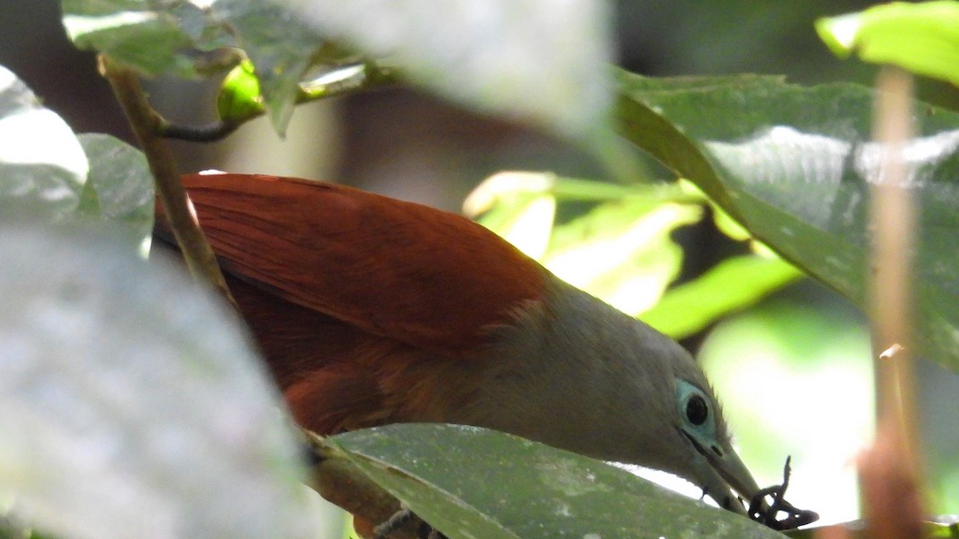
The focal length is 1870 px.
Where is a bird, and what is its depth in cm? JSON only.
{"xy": [453, 333], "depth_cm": 52.4}
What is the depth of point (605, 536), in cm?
31.9
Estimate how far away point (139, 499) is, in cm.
24.0
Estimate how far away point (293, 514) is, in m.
0.242
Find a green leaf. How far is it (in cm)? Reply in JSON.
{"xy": [718, 292], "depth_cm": 45.3}
